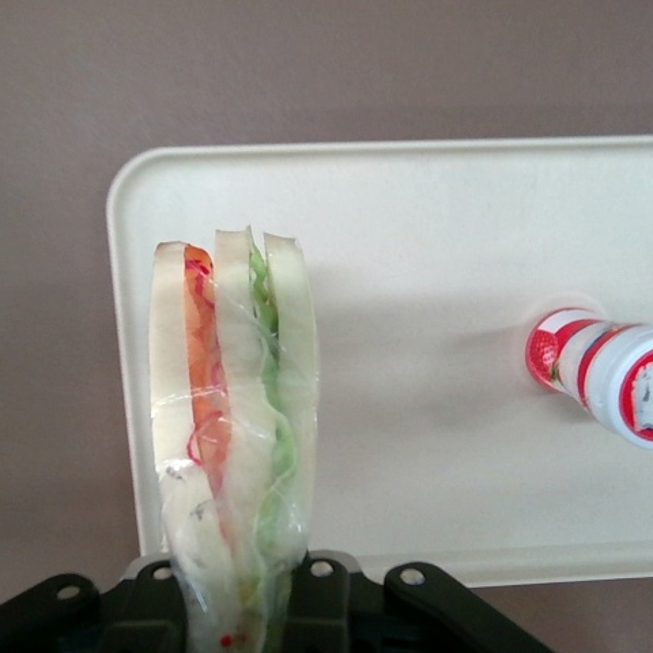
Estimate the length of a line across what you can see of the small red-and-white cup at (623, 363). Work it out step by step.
Actual size ≈ 4.9 cm
Edges: (608, 429), (633, 324)
Size in the image = √((633 − 608)² + (429 − 324)²) = 108 px
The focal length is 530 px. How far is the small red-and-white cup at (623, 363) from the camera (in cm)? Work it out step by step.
Distance = focal length × actual size ÷ size in the image = 530 × 4.9 ÷ 108 = 24.0 cm
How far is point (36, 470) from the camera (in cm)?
31.3
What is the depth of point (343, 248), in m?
0.292
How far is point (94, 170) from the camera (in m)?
0.281
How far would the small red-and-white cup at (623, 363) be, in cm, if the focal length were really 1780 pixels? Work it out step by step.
Distance = focal length × actual size ÷ size in the image = 1780 × 4.9 ÷ 108 = 80.8 cm
